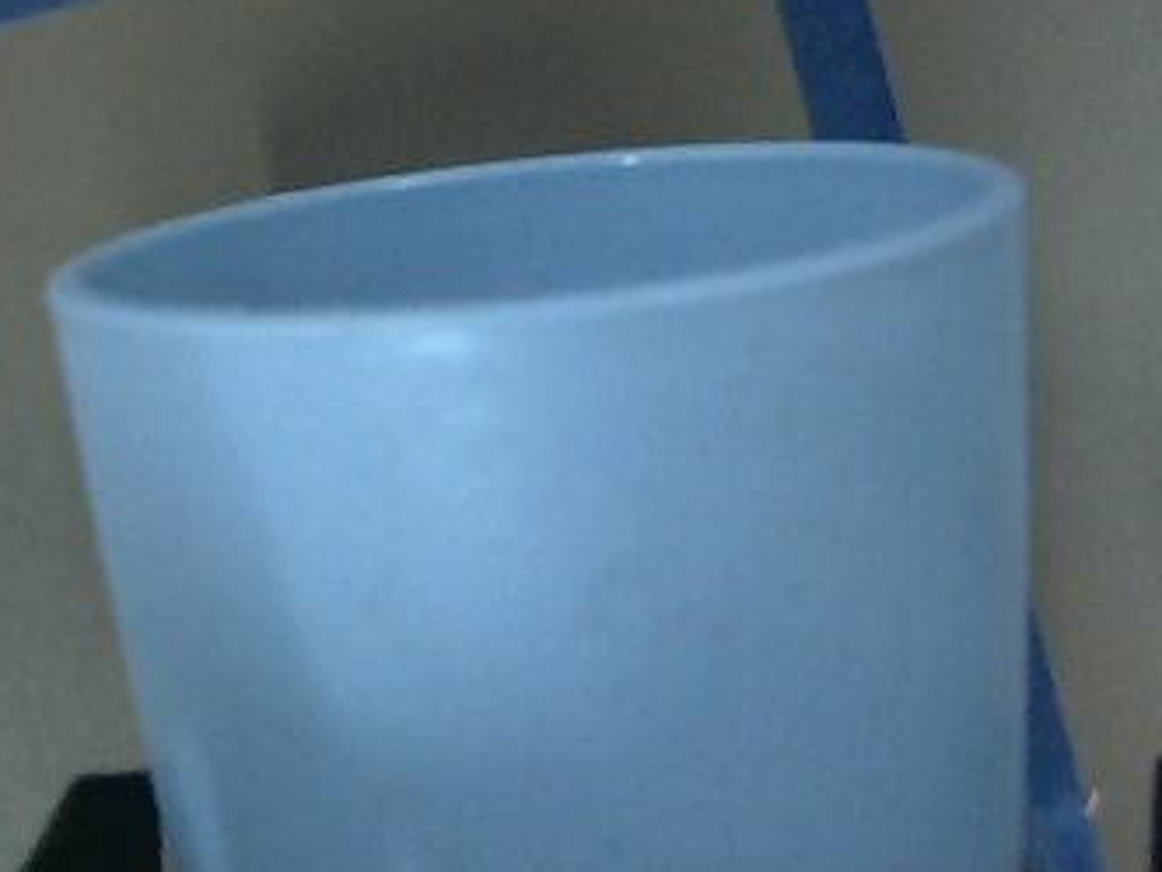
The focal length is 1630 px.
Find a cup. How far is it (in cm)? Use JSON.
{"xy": [561, 506], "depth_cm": 11.1}
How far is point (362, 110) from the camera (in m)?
0.178
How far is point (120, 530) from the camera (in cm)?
12.8
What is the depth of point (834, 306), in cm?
12.1
